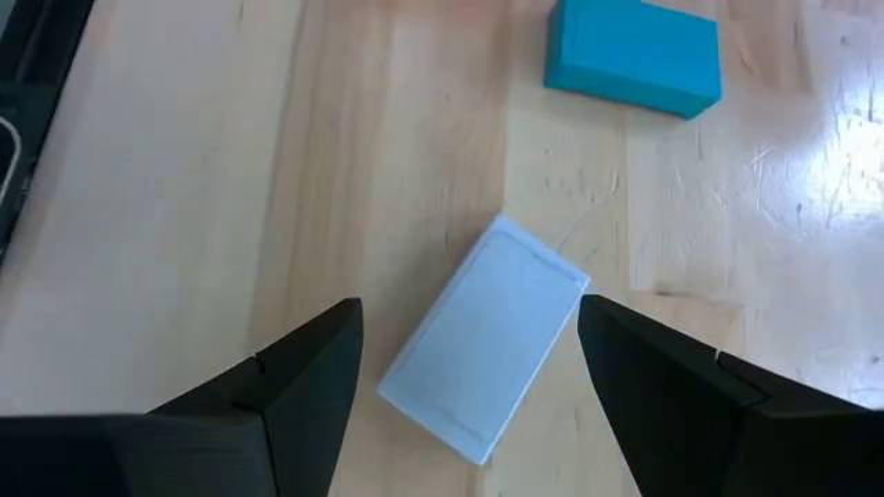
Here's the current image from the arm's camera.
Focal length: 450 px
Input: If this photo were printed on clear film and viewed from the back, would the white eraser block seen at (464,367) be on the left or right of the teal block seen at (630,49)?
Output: Right.
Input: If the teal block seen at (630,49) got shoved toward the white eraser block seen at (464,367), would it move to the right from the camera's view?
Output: No.
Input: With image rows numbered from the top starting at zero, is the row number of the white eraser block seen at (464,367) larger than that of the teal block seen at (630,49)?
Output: Yes.
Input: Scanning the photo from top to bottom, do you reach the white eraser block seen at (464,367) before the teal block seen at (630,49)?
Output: No.
